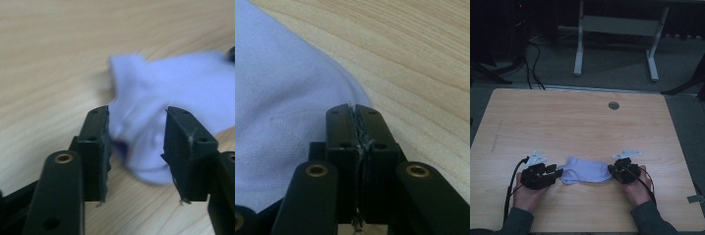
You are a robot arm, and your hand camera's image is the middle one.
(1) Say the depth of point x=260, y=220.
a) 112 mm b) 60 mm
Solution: b)
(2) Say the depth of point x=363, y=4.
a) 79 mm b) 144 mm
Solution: b)
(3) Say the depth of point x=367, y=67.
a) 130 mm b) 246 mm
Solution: a)
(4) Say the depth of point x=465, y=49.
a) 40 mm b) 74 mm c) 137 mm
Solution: c)
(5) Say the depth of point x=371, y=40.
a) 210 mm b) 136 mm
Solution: b)
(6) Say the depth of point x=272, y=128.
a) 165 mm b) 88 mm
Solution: b)
